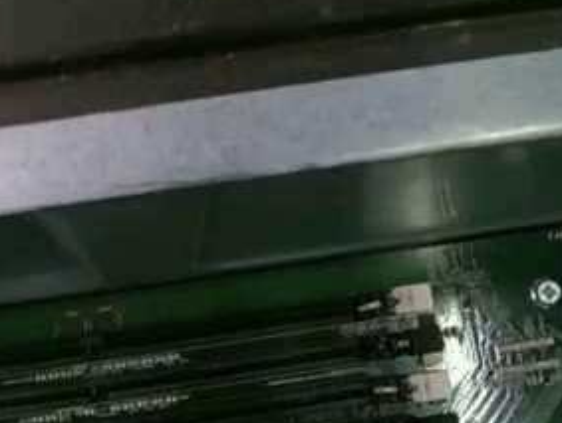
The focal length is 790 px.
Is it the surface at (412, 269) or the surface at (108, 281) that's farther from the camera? The surface at (412, 269)
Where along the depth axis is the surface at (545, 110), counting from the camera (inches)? Around 2.4 in
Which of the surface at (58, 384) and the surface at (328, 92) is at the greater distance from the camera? The surface at (58, 384)
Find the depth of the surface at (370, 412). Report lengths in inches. Around 7.9 in
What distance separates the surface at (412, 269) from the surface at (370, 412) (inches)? Around 1.5 in
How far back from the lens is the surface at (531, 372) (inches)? Around 8.3 in
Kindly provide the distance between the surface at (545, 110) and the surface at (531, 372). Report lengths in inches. Around 6.4 in
